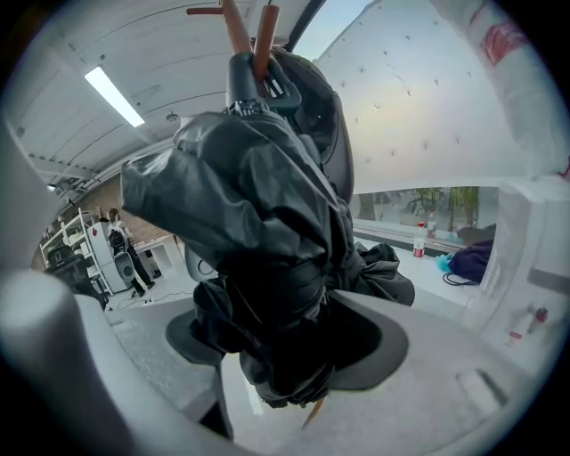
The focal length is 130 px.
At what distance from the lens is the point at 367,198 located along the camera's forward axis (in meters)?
0.990

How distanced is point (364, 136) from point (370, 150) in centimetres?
10.7

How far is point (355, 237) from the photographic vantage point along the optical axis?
1.067 m

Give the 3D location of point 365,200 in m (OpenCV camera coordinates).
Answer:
(0.697, -0.201, 1.016)

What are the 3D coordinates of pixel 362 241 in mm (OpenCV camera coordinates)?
(624, 132, 950)

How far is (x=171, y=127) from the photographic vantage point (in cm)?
174.9

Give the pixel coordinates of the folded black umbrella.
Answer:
[259,223]

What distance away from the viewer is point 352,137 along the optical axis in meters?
0.832

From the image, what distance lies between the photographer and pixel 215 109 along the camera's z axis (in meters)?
1.904

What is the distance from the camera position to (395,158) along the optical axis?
62.0 centimetres

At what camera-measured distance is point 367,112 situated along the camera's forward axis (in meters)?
0.641

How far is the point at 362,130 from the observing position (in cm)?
73.2

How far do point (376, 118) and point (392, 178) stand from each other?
40.1cm
